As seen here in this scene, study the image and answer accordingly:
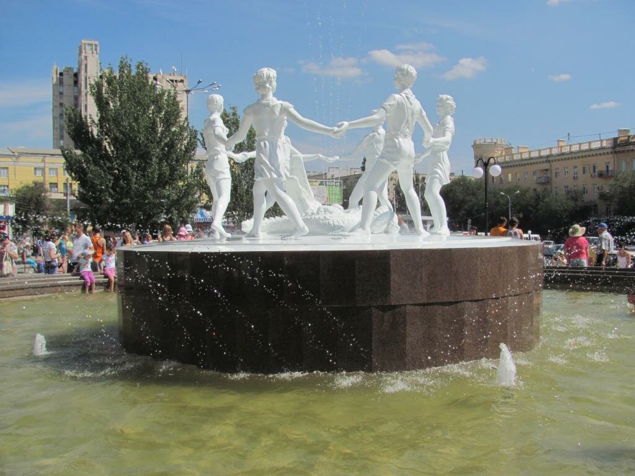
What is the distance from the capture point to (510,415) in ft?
17.5

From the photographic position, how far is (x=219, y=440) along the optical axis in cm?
486

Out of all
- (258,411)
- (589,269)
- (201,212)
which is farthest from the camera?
(201,212)

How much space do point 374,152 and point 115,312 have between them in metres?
6.26

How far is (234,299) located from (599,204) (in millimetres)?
70587

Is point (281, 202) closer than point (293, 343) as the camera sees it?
No

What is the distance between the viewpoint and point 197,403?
5785 millimetres

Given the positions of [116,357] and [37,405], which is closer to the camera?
[37,405]

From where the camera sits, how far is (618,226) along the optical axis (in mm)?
57438

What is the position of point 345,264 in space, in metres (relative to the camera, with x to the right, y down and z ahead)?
(0.30, 0.29, 6.44)

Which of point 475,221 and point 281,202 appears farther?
point 475,221

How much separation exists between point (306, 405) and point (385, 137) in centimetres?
412

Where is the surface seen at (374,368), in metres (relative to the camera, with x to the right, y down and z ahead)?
(0.63, 1.43, 6.55)

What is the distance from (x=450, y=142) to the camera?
9.77 m

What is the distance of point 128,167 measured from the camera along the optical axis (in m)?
27.1

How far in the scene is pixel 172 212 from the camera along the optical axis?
1114 inches

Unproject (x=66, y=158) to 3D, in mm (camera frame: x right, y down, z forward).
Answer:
(-11589, -3653, 27641)

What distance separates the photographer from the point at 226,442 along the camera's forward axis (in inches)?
189

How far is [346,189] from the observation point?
40.7m

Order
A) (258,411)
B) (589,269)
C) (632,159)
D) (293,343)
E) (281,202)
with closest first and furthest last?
(258,411), (293,343), (281,202), (589,269), (632,159)

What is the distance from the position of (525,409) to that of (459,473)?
5.13 feet

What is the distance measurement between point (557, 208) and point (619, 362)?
205 ft

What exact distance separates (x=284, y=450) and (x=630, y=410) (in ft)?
10.6
